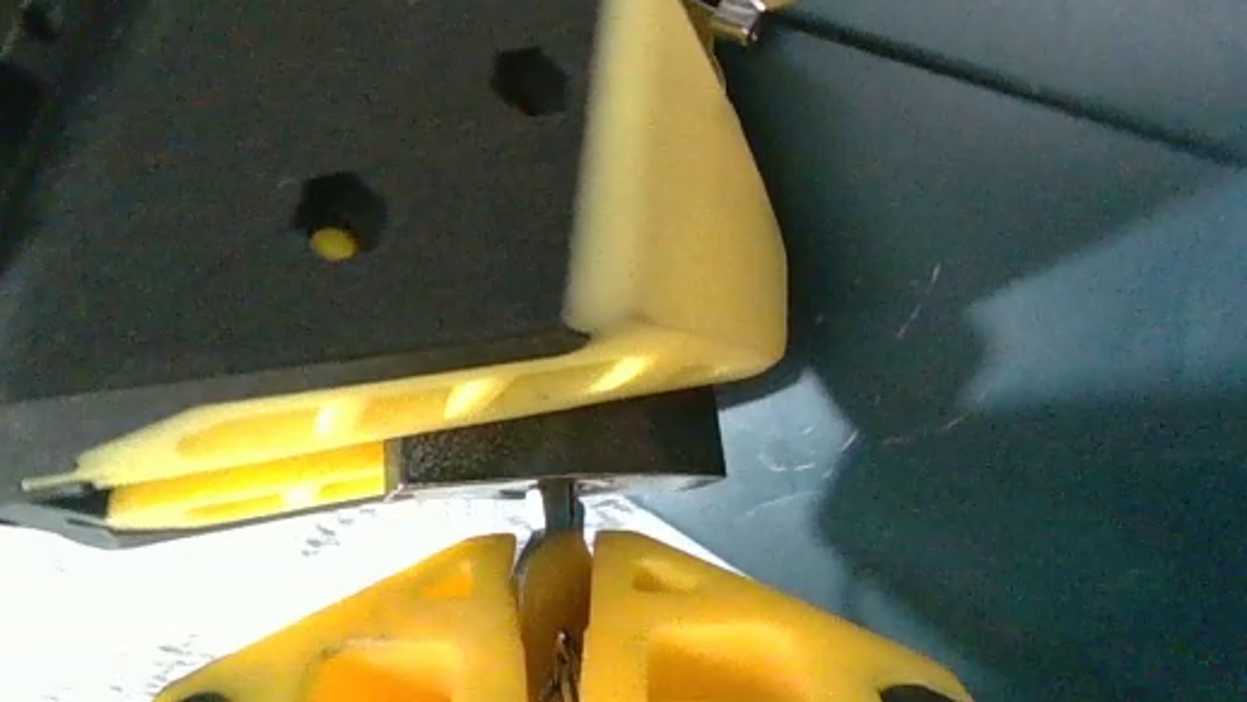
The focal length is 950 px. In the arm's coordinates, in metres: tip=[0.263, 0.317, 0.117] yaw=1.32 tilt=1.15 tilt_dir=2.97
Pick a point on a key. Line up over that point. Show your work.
Key: pixel (560, 522)
Going straight down, the gripper lands at: (551, 587)
Gap right in the picture ≈ 0.002 m
Gap up in the picture ≈ 0.003 m
Picture right, in the arm's axes = (cos(yaw), sin(yaw)) = (cos(1.32), sin(1.32)) = (0.248, 0.969)
Picture up, in the arm's axes = (-sin(yaw), cos(yaw)) = (-0.969, 0.248)
Move = gap right × picture right + gap up × picture up = 0.002 × (0.248, 0.969) + 0.003 × (-0.969, 0.248) = (-0.002, 0.003) m
New position = tip + move = (0.263, 0.317) + (-0.002, 0.003) = (0.261, 0.320) m
Length of the move = √((-0.002)² + 0.003²) = 0.004 m
Already lined up (within 0.02 m)? 0.004 < 0.02, so yes
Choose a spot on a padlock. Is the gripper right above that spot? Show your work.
Padlock: pixel (570, 440)
Going straight down, the gripper lands at: (551, 587)
Gap right in the picture ≈ 0.005 m
Gap up in the picture ≈ 0.006 m
Picture right, in the arm's axes = (cos(yaw), sin(yaw)) = (cos(1.32), sin(1.32)) = (0.248, 0.969)
Picture up, in the arm's axes = (-sin(yaw), cos(yaw)) = (-0.969, 0.248)
Move = gap right × picture right + gap up × picture up = 0.005 × (0.248, 0.969) + 0.006 × (-0.969, 0.248) = (-0.005, 0.006) m
New position = tip + move = (0.263, 0.317) + (-0.005, 0.006) = (0.258, 0.323) m
Length of the move = √((-0.005)² + 0.006²) = 0.008 m
Lined up (within 0.02 m)? 0.008 < 0.02, so yes
